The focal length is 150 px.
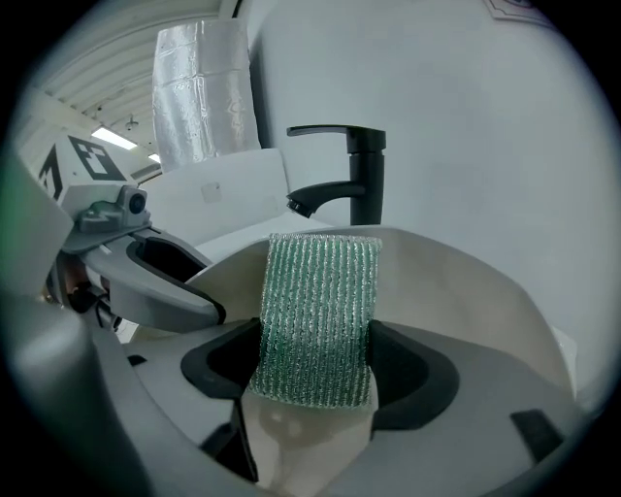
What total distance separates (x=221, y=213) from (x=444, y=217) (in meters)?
0.53

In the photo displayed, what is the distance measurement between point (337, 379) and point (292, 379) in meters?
0.03

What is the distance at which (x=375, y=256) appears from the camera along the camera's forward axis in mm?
91

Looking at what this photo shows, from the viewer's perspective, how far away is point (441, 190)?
0.497 ft

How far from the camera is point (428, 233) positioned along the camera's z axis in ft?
0.61

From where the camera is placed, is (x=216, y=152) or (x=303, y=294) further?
(x=216, y=152)

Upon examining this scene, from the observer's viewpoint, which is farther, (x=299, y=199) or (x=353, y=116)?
(x=353, y=116)

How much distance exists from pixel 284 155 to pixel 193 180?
29.8cm

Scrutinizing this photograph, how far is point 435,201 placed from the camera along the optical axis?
164 millimetres

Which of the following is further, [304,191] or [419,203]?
[419,203]

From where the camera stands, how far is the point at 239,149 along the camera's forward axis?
40.9 centimetres

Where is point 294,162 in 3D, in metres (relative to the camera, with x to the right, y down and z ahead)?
(-0.056, -0.265, 0.413)

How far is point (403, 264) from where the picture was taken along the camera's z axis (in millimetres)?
111

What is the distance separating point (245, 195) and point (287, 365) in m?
0.48

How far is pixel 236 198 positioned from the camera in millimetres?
419

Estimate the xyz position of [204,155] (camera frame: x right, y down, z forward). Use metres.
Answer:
(-0.345, -0.295, 0.356)

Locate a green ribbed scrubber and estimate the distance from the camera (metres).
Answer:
(316, 320), 0.078 metres

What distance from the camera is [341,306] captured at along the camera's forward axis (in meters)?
0.08
